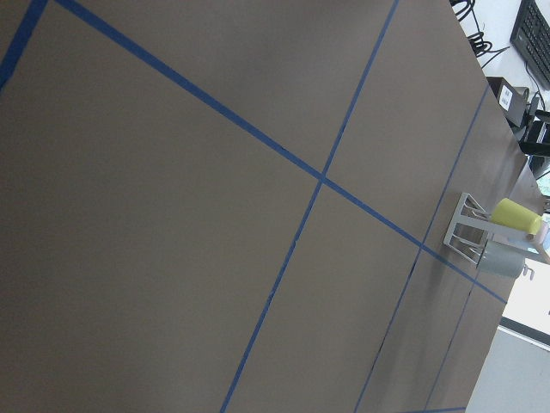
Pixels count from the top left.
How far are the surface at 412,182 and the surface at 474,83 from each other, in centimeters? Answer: approx. 28.0 centimeters
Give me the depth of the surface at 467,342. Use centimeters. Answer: approx. 124.6 centimeters
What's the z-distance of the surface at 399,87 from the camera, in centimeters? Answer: approx. 67.4 centimeters
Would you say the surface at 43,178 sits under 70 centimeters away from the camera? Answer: yes
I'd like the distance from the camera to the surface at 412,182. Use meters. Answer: approx. 0.782 meters
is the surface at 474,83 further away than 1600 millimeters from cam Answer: no
